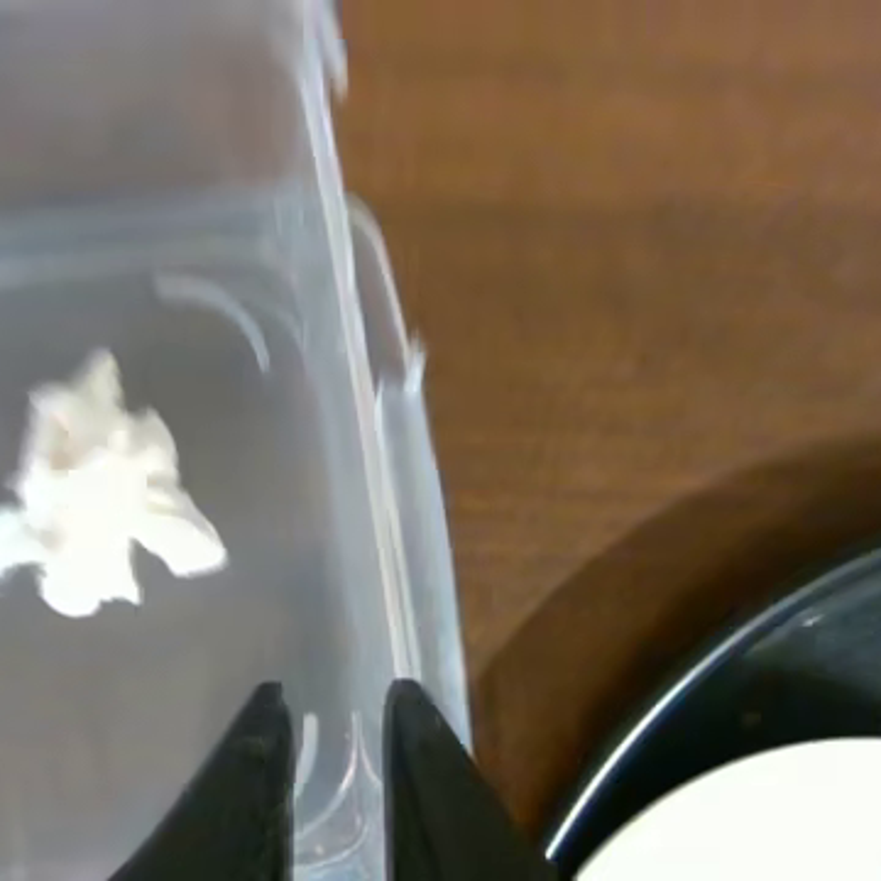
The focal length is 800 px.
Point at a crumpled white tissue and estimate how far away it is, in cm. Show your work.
Pixel: (94, 490)
Endpoints: (29, 416), (116, 600)
Size in pixels = √((116 − 29)² + (600 − 416)²) = 204 px
Real size ≈ 5.6 cm
Distance from the camera = focal length × real size ÷ size in pixels = 800 × 5.6 ÷ 204 = 22.0 cm
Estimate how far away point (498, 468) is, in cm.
22.3
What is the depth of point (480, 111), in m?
0.242
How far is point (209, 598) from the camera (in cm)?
21.6
